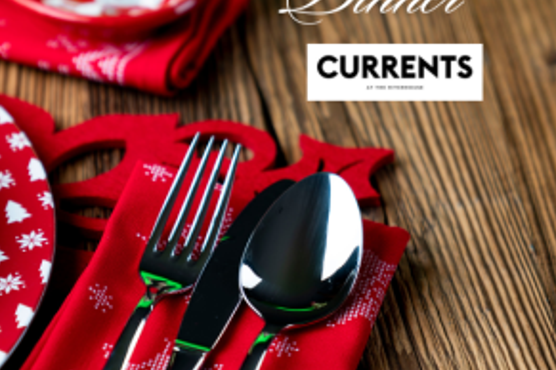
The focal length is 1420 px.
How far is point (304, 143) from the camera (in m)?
0.533
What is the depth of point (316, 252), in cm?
46.6
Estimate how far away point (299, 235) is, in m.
0.468
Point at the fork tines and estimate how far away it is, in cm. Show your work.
Location: (192, 201)
Opposite edges: (174, 256), (224, 142)
Apparent span = √((224 − 174)² + (256 − 142)²) = 124 px
Actual span ≈ 4.1 cm
Distance from the camera = focal length × actual span / apparent span = 1420 × 4.1 / 124 = 47.0 cm
